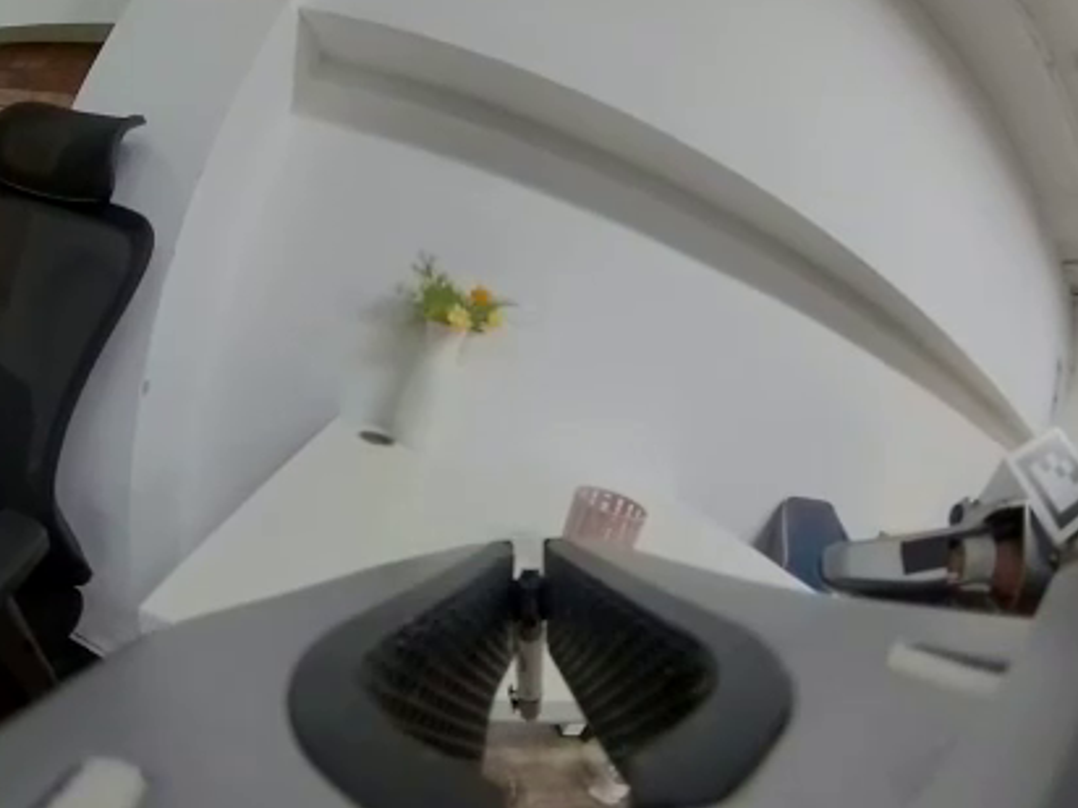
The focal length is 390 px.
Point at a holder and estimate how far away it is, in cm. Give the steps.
Pixel: (605, 519)
Endpoints: (568, 509), (642, 527)
Apparent size = √((642 - 568)² + (527 - 509)²) = 76 px
True size ≈ 7.9 cm
Depth = focal length × true size / apparent size = 390 × 7.9 / 76 = 40.5 cm
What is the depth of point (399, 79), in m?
0.731
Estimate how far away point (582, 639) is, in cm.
9.0
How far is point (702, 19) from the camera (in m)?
0.685
